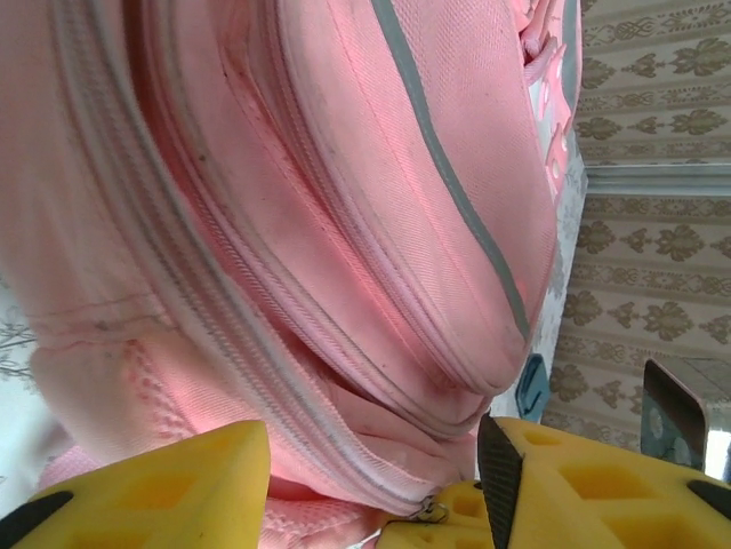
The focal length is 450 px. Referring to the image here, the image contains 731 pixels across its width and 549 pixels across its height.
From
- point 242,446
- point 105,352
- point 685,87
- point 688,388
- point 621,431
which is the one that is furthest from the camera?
point 621,431

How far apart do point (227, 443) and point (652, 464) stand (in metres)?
0.070

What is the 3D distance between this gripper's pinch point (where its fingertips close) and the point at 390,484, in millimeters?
49

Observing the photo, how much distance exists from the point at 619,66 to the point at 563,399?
0.538 meters

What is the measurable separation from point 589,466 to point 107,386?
10.6 centimetres

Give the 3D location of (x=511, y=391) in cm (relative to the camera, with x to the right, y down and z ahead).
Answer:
(18.9, 15.5, 59.2)

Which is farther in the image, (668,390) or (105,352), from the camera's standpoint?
(668,390)

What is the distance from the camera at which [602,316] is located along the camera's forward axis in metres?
0.798

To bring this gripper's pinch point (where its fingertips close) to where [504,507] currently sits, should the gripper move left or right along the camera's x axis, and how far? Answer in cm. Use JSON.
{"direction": "right", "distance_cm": 2.3}

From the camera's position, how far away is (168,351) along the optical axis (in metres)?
0.108

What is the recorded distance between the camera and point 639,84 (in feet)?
2.043

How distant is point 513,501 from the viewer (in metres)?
0.076

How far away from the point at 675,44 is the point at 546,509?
67.6 centimetres

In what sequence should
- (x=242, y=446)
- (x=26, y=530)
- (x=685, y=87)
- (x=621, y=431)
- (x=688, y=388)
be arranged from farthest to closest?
(x=621, y=431) > (x=685, y=87) > (x=688, y=388) > (x=242, y=446) > (x=26, y=530)

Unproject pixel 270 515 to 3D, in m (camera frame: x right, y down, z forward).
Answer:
(-0.030, 0.073, 0.134)

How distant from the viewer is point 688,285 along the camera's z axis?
29.27 inches

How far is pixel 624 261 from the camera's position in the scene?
2.654 ft

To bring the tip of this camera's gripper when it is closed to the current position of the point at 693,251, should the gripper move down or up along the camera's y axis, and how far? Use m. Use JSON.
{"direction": "up", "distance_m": 0.076}

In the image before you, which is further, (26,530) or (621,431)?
(621,431)

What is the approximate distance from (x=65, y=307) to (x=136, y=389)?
2.7 cm

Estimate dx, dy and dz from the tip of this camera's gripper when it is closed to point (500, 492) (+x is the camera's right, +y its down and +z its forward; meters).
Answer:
(0.023, 0.006, -0.012)

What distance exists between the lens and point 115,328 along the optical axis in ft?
0.351

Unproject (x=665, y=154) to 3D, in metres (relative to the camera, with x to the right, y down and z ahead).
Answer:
(0.511, -0.207, 0.761)

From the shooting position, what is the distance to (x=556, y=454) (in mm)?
72

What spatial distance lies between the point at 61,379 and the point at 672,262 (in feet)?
2.930

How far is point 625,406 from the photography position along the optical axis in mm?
735

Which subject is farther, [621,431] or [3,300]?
[621,431]
